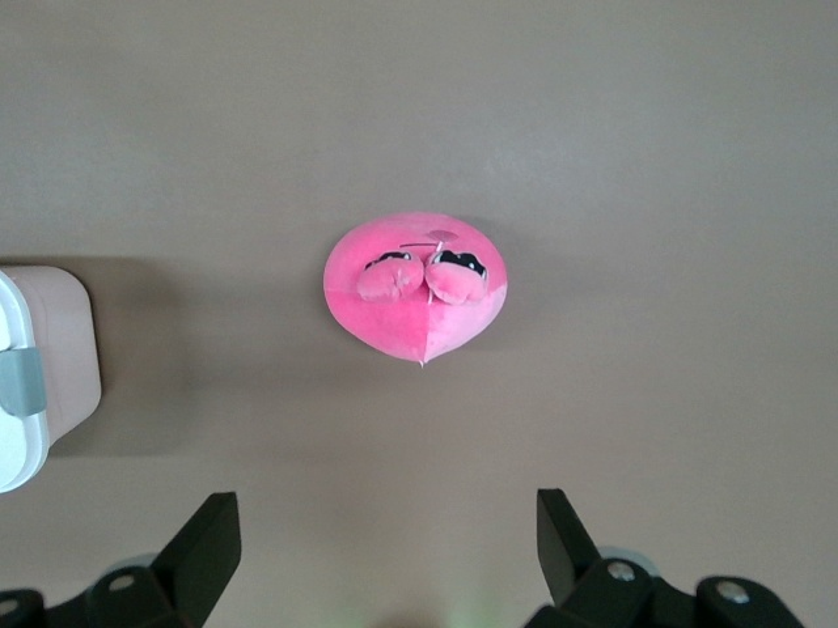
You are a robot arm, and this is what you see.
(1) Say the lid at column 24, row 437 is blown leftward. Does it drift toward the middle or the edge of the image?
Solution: the edge
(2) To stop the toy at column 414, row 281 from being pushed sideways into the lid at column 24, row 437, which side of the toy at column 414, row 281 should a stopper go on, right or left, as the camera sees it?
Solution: left
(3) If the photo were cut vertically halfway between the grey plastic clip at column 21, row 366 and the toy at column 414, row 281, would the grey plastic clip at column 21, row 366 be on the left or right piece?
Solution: left
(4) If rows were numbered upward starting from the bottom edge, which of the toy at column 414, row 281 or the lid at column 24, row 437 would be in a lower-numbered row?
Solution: the lid
